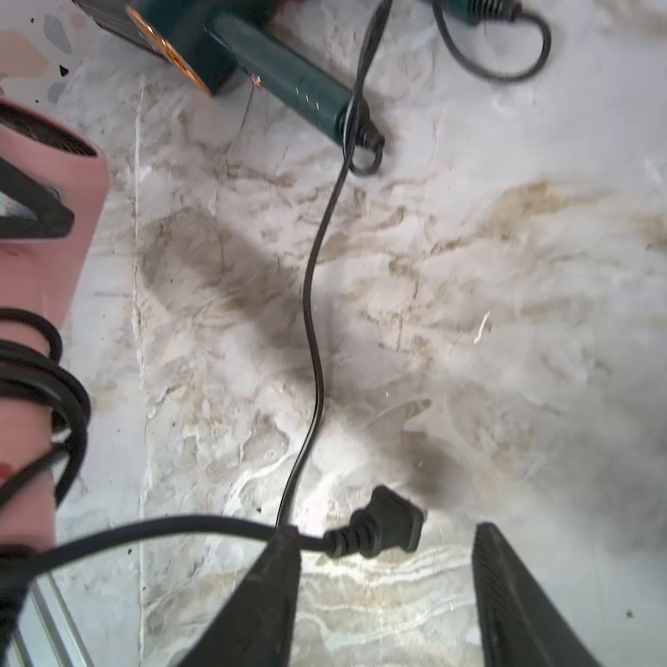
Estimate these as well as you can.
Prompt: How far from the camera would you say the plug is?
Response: 16 cm

